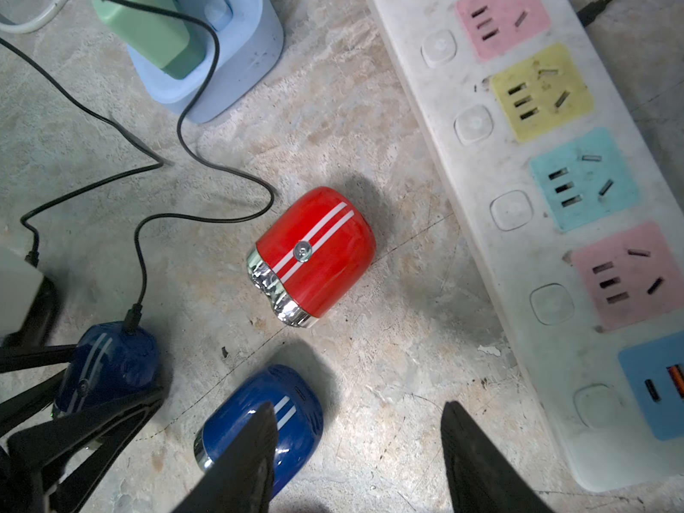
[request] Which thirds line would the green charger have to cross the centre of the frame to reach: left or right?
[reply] Right.
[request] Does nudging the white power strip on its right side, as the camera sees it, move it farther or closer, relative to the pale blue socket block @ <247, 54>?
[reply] Closer.
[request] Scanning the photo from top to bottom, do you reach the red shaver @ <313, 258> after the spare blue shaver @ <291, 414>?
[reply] No.
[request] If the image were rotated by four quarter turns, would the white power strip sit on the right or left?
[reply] Right.
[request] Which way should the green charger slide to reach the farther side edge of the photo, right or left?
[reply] Right.
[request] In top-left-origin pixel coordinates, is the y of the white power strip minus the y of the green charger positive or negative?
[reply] Positive.
